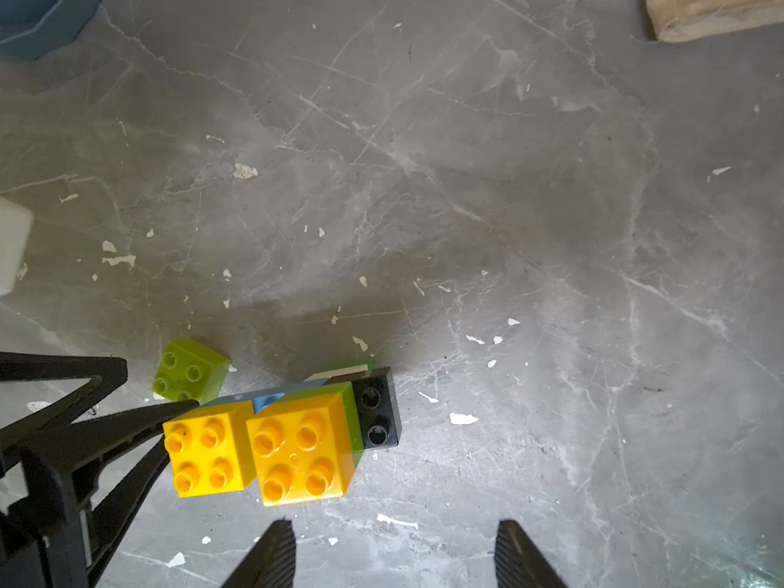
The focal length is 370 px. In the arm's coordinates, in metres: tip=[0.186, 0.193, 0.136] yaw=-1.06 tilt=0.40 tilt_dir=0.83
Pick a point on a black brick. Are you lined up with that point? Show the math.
Black brick: at (379, 413)
Spot straight below the gripper: (419, 396)
Error right in the image ~ -0.017 m
Error up in the image ~ 0.005 m (as if seen from straight overhead; perspective puts the point's pixel below the landing spot)
Image right, in the arm's axes = (cos(yaw), sin(yaw)) = (cos(-1.06), sin(-1.06)) = (0.489, -0.872)
Image up, in the arm's axes = (-sin(yaw), cos(yaw)) = (0.872, 0.489)
Move = error right * image right + error up * image up = -0.017 * (0.489, -0.872) + 0.005 * (0.872, 0.489) = (-0.004, 0.017) m
Goal = tip + move = (0.186, 0.193) + (-0.004, 0.017) = (0.182, 0.210) m
Length of the move = sqrt((-0.004)**2 + 0.017**2) = 0.017 m
Lined up (within 0.02 m)? 0.017 < 0.02, so yes
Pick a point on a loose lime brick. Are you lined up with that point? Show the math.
Loose lime brick: at (189, 372)
Spot straight below the gripper: (419, 396)
Error right in the image ~ -0.134 m
Error up in the image ~ 0.014 m
Image right, in the arm's axes = (cos(yaw), sin(yaw)) = (cos(-1.06), sin(-1.06)) = (0.489, -0.872)
Image up, in the arm's axes = (-sin(yaw), cos(yaw)) = (0.872, 0.489)
Move = error right * image right + error up * image up = -0.134 * (0.489, -0.872) + 0.014 * (0.872, 0.489) = (-0.053, 0.124) m
Goal = tip + move = (0.186, 0.193) + (-0.053, 0.124) = (0.133, 0.317) m
Length of the move = sqrt((-0.053)**2 + 0.124**2) = 0.135 m
Lined up (within 0.02 m)? 0.135 >= 0.02, so no
